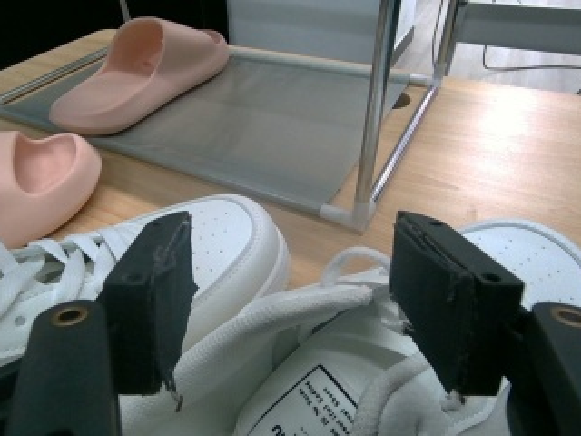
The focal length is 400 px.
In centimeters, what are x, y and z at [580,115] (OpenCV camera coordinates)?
(28.2, -10.1, 40.8)

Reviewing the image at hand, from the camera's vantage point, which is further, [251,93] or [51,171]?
[251,93]

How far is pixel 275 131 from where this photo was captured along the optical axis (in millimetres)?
395

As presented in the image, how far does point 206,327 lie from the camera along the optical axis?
0.619 feet

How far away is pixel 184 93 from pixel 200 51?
5.3 centimetres

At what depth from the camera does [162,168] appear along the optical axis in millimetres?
358

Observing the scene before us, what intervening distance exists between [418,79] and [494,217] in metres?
0.23

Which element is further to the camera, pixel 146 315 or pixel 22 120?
pixel 22 120

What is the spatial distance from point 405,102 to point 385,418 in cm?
39.7

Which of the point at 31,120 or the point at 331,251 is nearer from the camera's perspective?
the point at 331,251

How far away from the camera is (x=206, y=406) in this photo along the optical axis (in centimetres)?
14.5

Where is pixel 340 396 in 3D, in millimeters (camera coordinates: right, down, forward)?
(18, 64, 143)

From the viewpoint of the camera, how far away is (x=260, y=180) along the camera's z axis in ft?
1.11

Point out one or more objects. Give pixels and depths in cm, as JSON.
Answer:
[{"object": "white sneaker", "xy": [347, 382], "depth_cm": 14.7}]

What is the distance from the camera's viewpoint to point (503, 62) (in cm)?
203.2

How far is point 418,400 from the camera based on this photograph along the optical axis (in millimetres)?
104

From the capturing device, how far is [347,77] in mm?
482

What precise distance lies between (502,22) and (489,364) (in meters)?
1.75
